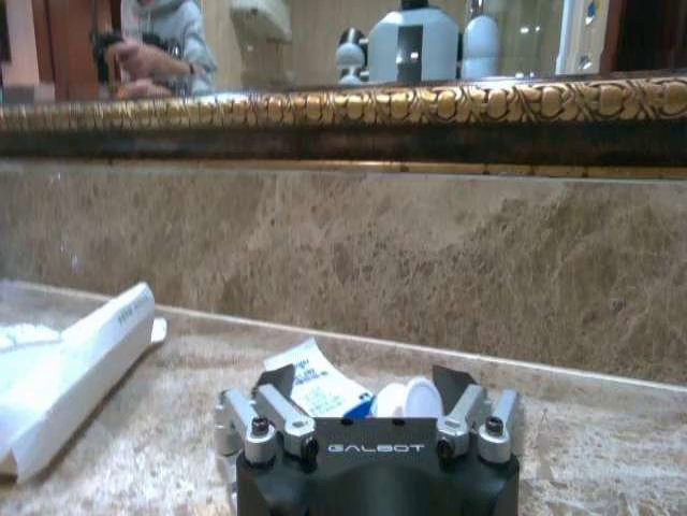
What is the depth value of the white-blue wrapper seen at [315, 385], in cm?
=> The white-blue wrapper seen at [315, 385] sits about 26.5 cm away.
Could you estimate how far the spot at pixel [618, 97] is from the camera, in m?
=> 0.250 m, roughly.
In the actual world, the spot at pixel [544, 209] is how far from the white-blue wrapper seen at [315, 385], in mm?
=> roughly 213 mm
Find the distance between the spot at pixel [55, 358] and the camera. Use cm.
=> Estimated at 19.9 cm.
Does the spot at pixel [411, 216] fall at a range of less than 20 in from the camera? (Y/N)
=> Y
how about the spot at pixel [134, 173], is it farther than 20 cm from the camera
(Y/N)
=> Y
